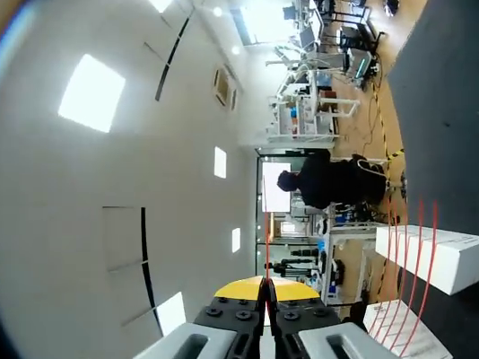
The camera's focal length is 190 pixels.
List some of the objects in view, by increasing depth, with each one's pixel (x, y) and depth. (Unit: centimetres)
black office chair: [371, 176], 124.1 cm
computer monitor: [307, 39], 160.9 cm
white metal workbench: [334, 235], 181.4 cm
white metal workbench: [308, 129], 439.7 cm

